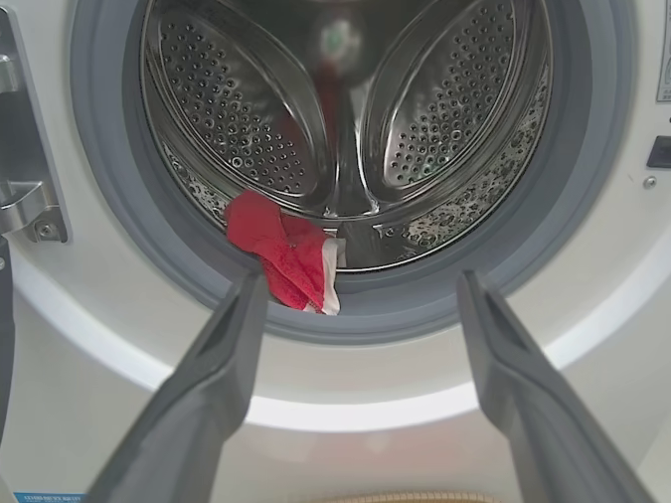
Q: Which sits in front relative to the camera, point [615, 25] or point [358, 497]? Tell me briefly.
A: I'd say point [615, 25].
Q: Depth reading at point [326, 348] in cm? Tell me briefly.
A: That's 31.6 centimetres.
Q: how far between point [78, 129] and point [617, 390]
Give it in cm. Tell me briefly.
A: That's roughly 38.9 centimetres.
